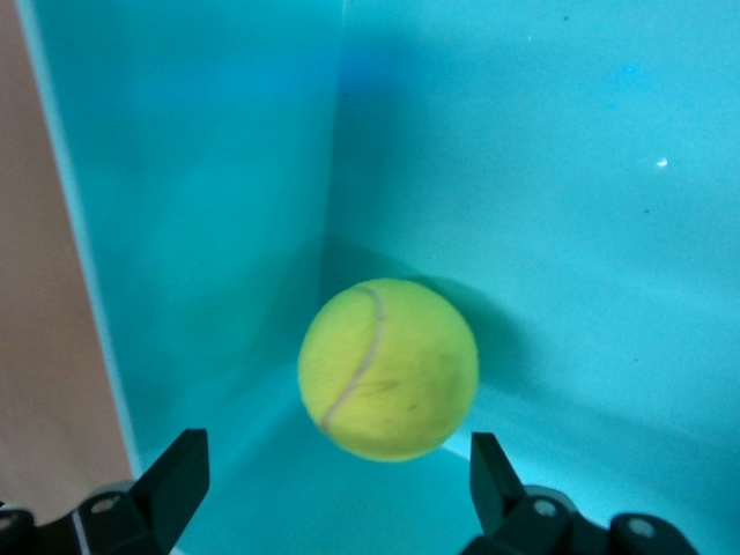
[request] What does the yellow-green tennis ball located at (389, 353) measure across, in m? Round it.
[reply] That'd be about 0.06m.
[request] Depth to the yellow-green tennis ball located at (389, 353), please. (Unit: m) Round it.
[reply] Around 0.14m.
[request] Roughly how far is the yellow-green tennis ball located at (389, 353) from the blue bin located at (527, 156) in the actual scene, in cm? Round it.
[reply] I'd say 8cm.
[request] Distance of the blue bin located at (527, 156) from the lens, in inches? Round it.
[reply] That's 6in.
